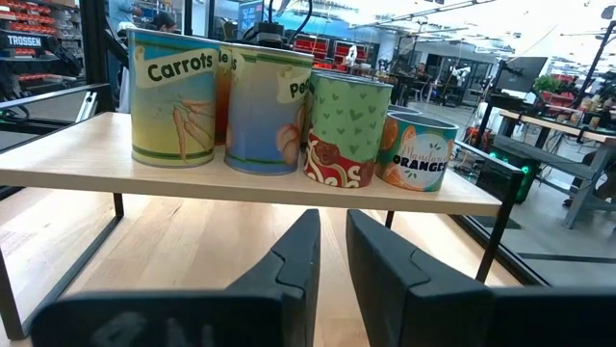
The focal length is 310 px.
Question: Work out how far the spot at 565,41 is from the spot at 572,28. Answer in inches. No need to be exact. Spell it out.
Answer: Five inches.

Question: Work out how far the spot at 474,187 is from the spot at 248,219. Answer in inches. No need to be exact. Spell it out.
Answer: Twelve inches.

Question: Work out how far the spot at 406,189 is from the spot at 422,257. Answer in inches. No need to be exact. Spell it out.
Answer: Eight inches.

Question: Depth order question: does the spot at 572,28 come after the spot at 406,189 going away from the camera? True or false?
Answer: True.

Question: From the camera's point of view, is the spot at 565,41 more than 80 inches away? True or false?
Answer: True.

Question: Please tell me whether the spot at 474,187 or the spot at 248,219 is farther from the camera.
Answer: The spot at 248,219.

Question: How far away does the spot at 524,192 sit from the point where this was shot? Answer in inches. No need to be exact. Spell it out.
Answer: One hundred twenty-four inches.

